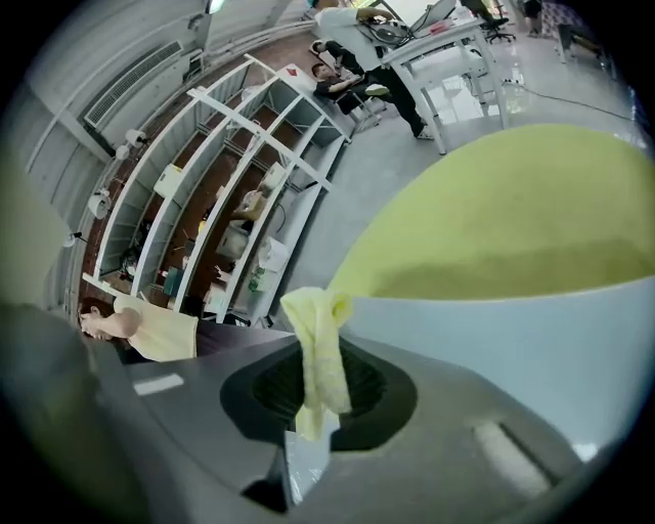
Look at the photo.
- Estimate depth: the surface at (263, 183).
A) 1.5 m
B) 0.8 m
- A
- I need the actual distance from the surface at (331, 176) to the surface at (387, 194), not the on-screen one.
A) 2.4 m
B) 1.6 m
C) 1.1 m
- C
- The surface at (193, 282) and the surface at (277, 218): which is further from the camera?
A) the surface at (277, 218)
B) the surface at (193, 282)
- A
- Find the depth of the surface at (387, 194).
A) 1.2 m
B) 2.3 m
C) 1.7 m
D) 3.3 m
- A
